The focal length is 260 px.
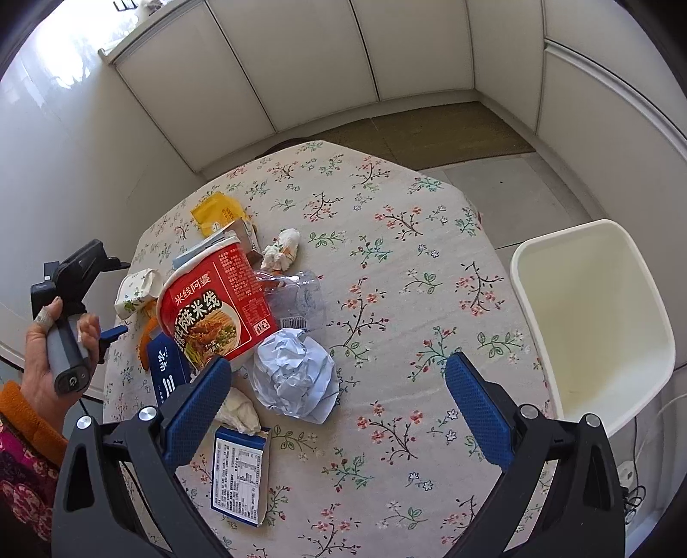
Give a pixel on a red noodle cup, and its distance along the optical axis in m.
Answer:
(215, 309), 0.192 m

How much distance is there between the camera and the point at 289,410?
7.48 inches

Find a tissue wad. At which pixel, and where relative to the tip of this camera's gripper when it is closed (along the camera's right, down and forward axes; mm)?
(281, 251), offset (-62, -72, 152)

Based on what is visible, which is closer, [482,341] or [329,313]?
[482,341]

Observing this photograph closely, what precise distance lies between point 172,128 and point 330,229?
91.5 centimetres

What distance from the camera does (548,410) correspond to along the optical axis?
0.151m

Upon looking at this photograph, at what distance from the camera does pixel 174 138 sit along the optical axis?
76.8 centimetres

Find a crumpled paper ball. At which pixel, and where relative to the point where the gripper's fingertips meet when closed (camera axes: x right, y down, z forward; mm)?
(296, 378), offset (-28, 25, 35)

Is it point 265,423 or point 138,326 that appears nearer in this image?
point 265,423

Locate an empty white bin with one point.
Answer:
(597, 318)

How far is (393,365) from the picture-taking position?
21.8cm

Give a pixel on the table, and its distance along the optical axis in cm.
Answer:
(408,266), 25.7 cm

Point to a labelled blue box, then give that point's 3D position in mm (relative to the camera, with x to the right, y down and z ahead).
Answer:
(241, 477), at (-89, 176, 182)

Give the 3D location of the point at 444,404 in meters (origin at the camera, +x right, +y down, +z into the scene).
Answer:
(0.087, 0.098, 0.189)

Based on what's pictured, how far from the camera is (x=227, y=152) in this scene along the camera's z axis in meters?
0.897

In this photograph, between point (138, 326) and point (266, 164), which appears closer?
point (138, 326)

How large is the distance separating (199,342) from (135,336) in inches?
10.07

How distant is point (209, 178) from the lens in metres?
1.004

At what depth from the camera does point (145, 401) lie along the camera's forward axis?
269mm

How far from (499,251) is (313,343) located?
48.7 centimetres

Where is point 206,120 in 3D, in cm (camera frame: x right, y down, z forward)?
(-48.5, -60.1, 74.6)

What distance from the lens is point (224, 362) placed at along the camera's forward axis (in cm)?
10.2

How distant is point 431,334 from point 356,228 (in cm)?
14.7
